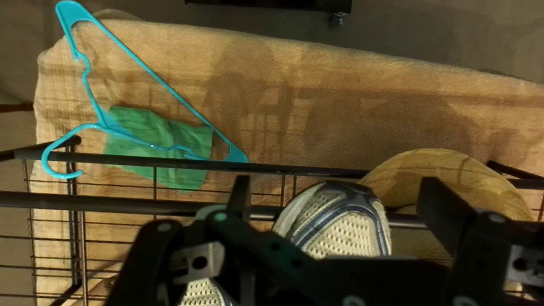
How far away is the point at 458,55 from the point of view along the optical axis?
1.281 meters

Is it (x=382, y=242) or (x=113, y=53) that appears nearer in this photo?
(x=382, y=242)

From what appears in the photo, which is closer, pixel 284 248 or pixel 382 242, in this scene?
pixel 284 248

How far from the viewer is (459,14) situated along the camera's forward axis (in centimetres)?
125.7

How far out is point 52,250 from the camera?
1.932 feet

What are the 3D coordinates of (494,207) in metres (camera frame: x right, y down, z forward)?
(0.330, 0.079, 0.465)

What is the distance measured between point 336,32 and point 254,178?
0.906 metres

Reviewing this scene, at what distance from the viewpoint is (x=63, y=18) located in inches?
20.16

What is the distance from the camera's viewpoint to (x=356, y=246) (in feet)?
0.752

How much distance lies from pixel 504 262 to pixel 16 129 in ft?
5.437

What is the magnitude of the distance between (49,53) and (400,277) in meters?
0.663

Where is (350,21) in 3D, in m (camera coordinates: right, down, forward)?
(0.310, -0.538, 1.256)

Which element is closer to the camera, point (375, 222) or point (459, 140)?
point (375, 222)

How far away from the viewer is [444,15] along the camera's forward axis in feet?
4.124

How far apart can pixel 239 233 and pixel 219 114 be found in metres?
0.491

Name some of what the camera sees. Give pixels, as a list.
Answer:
- blue hanger (153,76)

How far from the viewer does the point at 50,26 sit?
1225 mm

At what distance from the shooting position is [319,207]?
229 millimetres
